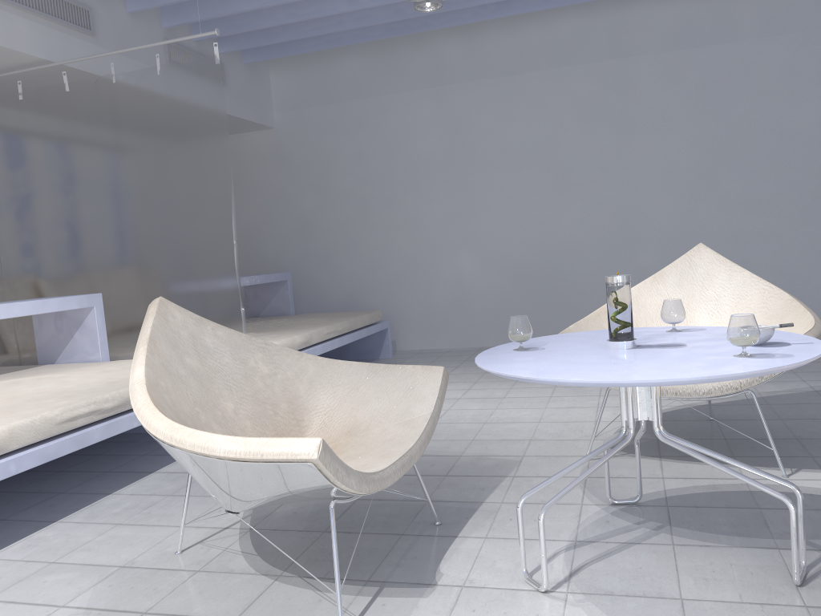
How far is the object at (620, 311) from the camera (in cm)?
182.0
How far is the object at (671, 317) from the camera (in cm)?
203.3
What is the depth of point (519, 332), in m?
1.898
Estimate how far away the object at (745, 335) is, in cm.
155.9
